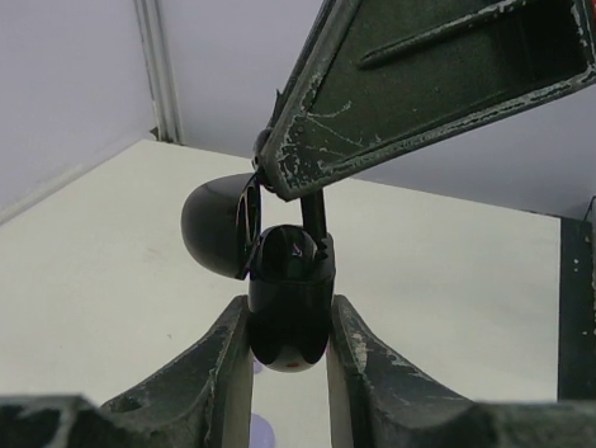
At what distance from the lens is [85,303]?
536 mm

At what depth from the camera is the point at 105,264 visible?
23.46 inches

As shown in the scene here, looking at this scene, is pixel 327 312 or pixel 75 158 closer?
pixel 327 312

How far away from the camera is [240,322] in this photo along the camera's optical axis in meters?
0.120

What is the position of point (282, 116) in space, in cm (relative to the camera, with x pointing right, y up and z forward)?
(-0.4, 2.6, 11.9)

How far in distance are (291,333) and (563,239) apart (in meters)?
0.619

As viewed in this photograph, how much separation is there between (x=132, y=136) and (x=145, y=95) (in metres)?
0.079

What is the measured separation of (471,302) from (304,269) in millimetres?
457

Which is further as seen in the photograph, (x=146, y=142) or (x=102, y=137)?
(x=146, y=142)

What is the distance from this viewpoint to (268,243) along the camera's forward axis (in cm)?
12.2

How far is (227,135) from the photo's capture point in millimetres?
915

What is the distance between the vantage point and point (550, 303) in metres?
0.529

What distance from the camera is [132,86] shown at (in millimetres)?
864

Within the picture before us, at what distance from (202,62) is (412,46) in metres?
0.801

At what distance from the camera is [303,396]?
434 millimetres

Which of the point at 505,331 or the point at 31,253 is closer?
the point at 505,331

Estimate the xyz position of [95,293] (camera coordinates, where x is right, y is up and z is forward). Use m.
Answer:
(-0.227, -0.078, 0.551)
